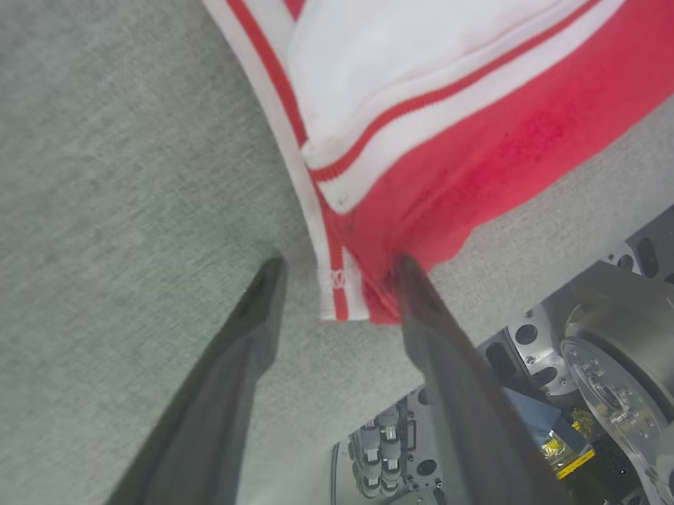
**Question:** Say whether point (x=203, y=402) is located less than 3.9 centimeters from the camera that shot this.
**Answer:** No

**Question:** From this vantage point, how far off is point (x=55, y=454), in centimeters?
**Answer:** 12.2 centimeters or so.

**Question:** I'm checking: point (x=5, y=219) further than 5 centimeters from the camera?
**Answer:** Yes

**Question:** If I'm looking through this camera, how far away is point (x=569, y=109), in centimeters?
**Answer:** Point (x=569, y=109) sits about 10.5 centimeters away.

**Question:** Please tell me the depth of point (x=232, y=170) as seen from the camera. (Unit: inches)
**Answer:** It's roughly 3.8 inches from the lens.

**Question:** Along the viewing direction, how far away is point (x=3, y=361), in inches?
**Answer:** Point (x=3, y=361) sits about 4.1 inches away.

